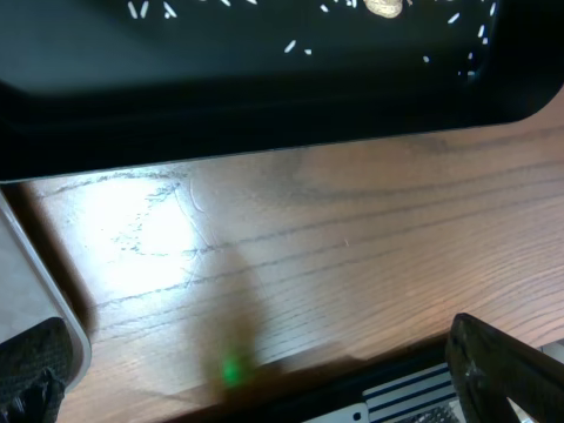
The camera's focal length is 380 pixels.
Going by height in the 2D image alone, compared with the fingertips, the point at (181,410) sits lower.
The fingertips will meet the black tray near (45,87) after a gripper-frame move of 0.093m left, 0.051m up and 0.104m forward.
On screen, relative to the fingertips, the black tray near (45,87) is higher.
